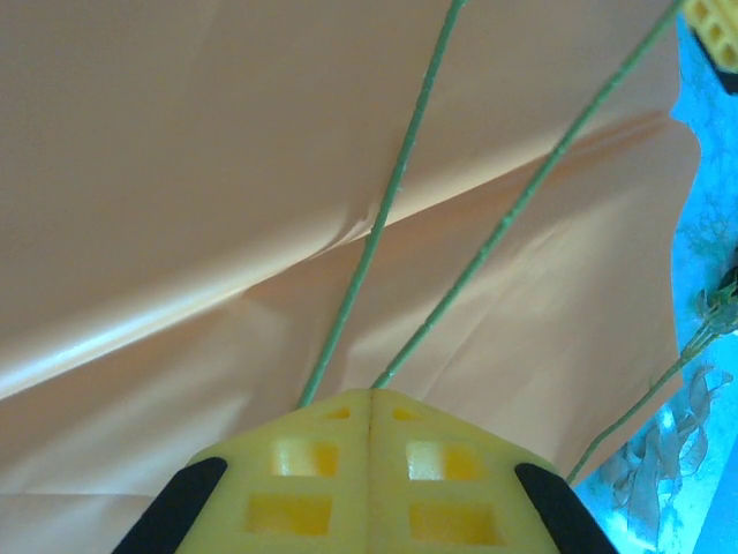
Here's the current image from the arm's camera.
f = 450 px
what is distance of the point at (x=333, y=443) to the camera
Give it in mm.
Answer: 70 mm.
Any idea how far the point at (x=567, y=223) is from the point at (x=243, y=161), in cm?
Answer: 23.0 cm.
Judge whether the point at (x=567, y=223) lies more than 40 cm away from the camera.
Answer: No.
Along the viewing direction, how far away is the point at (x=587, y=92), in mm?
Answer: 300 mm.
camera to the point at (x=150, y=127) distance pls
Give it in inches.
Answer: 6.5 in.
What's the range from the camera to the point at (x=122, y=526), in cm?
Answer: 18.4 cm.
